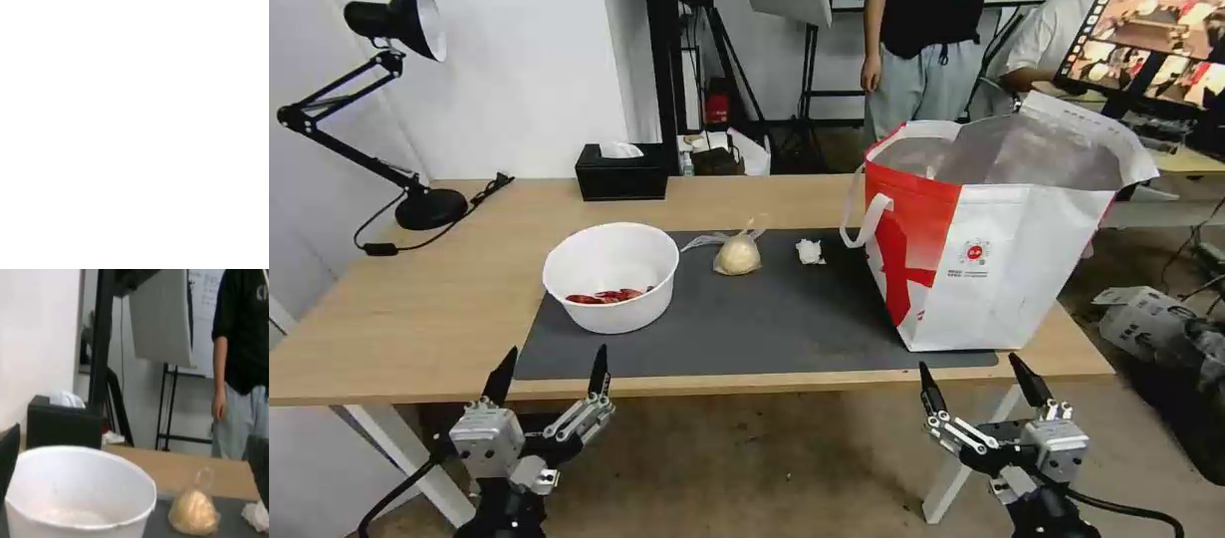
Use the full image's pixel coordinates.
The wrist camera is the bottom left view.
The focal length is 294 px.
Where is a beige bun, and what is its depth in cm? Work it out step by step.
Location: (195, 511)
Endpoints: (169, 512), (218, 512)
Apparent span = 218 − 169 = 49 px
Actual span ≈ 8.8 cm
Depth = focal length × actual span ÷ apparent span = 294 × 8.8 ÷ 49 = 52.8 cm
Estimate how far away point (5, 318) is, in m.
0.82
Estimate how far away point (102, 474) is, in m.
0.53
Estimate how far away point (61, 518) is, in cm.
51.0
